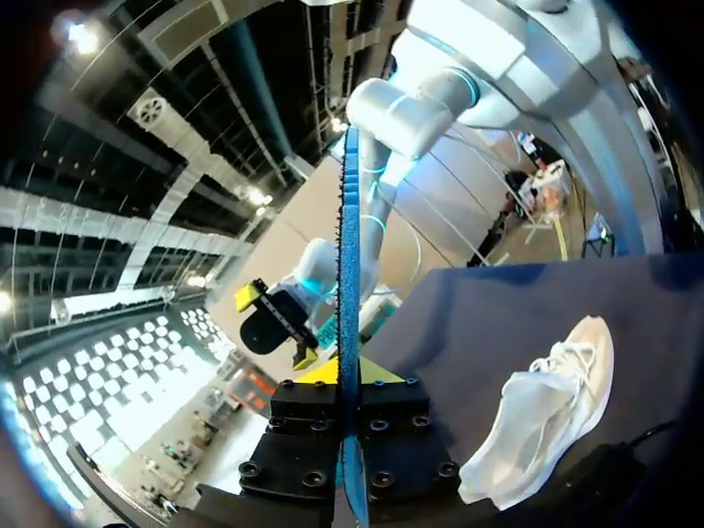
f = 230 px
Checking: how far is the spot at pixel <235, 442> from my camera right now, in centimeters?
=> 405.8 centimeters
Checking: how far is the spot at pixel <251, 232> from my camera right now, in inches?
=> 274.6 inches
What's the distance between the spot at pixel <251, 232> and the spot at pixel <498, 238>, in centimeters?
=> 684.4 centimeters
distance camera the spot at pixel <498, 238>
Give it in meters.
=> 2.223 meters
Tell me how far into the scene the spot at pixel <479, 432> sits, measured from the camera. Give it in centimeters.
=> 26.9 centimeters
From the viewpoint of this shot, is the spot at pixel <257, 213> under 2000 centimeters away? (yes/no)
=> Yes
